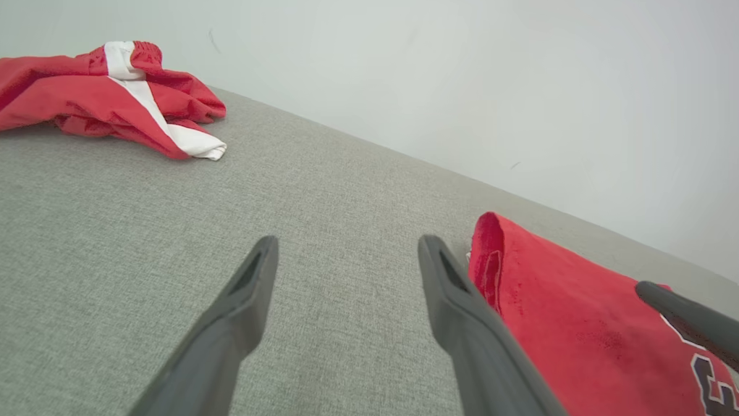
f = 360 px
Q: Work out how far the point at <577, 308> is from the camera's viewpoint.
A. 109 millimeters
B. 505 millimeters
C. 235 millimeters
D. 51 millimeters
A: C
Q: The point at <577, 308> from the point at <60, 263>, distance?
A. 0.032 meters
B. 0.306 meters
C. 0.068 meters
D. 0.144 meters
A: B
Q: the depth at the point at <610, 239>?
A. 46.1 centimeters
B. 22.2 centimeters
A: A
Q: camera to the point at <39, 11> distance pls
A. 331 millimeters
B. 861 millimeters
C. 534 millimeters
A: C
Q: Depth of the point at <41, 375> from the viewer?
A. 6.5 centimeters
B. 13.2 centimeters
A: B
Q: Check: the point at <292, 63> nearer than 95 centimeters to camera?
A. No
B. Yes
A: B
